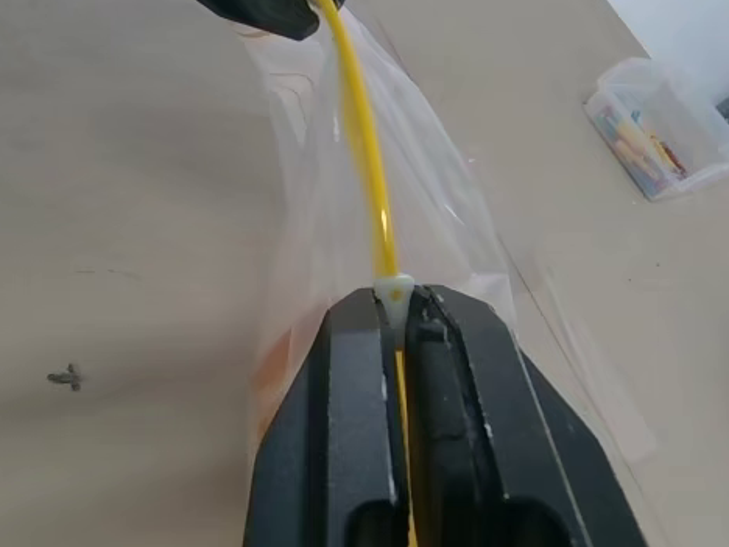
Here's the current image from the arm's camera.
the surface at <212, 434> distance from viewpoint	17 centimeters
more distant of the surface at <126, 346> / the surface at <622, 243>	The surface at <622, 243>
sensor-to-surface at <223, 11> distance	11 centimeters
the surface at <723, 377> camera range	35 centimeters
